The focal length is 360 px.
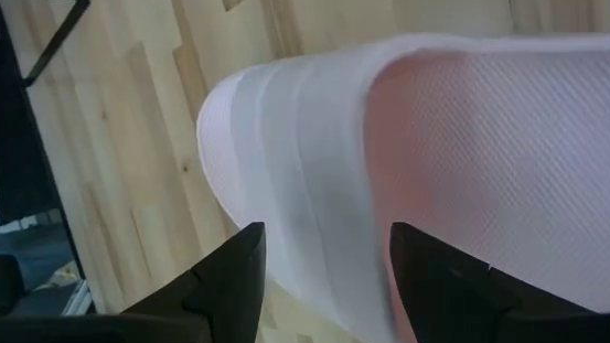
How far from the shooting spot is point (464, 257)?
0.253ft

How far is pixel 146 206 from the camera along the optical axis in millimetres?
295

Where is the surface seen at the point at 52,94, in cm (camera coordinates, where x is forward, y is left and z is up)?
(37.5, 26.8, 8.2)

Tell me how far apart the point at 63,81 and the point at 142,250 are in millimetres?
188

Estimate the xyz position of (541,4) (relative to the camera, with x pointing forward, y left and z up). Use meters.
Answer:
(0.108, -0.072, 0.050)

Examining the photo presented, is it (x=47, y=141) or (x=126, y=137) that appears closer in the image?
(x=126, y=137)

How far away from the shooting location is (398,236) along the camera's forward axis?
96mm

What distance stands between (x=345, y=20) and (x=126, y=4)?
0.601 feet

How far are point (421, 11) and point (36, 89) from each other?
1.447 feet

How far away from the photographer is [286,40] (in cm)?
17.0

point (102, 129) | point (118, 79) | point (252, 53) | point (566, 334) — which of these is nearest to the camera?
point (566, 334)

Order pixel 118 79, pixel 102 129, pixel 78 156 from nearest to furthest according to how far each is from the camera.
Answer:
pixel 118 79, pixel 102 129, pixel 78 156

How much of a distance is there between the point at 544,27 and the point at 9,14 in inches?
20.58

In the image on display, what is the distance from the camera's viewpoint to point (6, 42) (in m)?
0.417

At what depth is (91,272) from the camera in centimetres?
42.3

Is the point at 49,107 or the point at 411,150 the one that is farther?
the point at 49,107

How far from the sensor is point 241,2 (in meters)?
0.183

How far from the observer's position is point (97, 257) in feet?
1.298

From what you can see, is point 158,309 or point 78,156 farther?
point 78,156

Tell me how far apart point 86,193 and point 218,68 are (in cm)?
26.3

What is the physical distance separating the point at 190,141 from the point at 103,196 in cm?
17.3

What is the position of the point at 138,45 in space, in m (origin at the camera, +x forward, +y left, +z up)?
(0.251, 0.117, 0.089)

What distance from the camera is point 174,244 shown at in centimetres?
28.0
